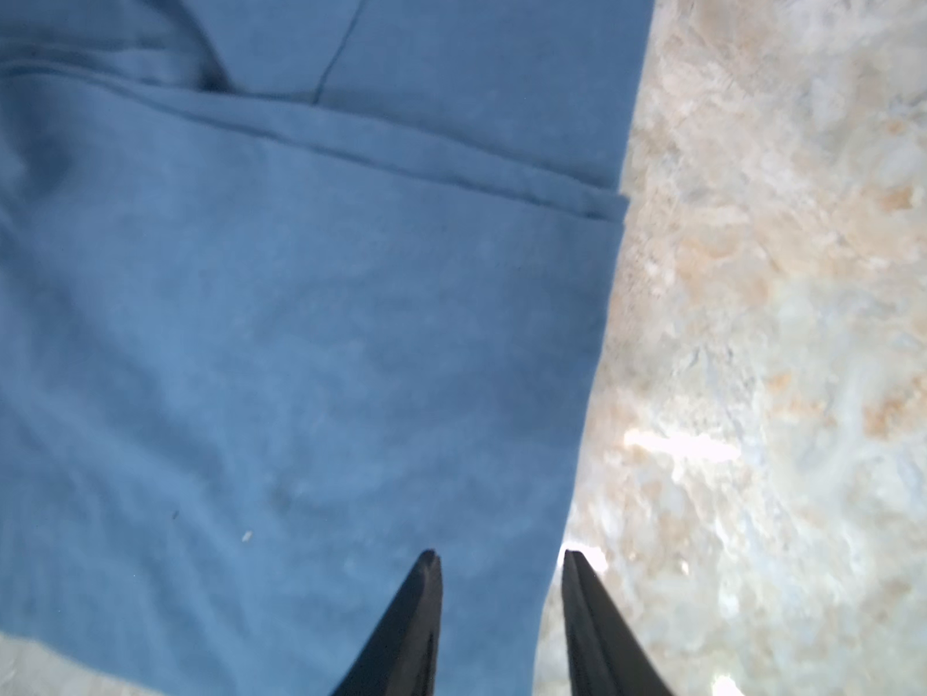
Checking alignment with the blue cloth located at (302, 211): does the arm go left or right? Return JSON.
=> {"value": "left"}
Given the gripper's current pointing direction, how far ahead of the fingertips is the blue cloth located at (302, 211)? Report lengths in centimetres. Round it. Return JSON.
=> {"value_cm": 7}
